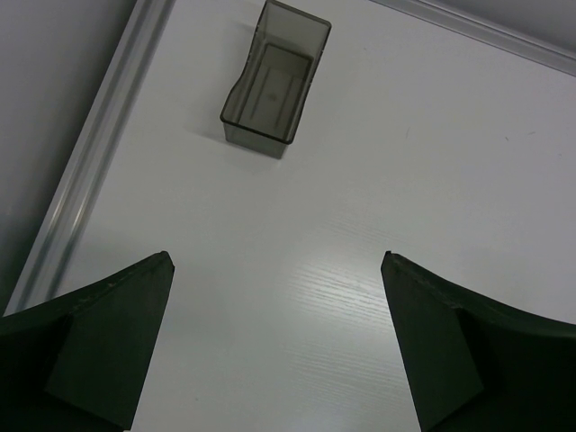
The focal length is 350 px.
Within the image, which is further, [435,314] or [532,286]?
[532,286]

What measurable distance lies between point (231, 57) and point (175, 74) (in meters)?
0.074

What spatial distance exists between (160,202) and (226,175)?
80mm

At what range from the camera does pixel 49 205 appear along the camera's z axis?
0.424 m

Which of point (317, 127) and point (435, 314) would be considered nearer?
point (435, 314)

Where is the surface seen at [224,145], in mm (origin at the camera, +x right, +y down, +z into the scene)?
(-80, -85, 423)

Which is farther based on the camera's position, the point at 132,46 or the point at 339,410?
the point at 132,46

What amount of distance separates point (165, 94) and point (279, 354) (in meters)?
0.332

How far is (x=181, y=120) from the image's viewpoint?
0.420 m

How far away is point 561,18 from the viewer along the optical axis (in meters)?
0.512

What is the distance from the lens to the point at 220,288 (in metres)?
0.394

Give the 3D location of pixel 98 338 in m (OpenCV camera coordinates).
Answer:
(-0.051, 0.032, 0.092)

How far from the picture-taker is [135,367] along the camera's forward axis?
113mm

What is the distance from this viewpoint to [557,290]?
0.460 m

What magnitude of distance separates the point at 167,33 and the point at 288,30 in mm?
151

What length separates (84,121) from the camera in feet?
1.506

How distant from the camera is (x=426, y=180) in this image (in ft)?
1.498
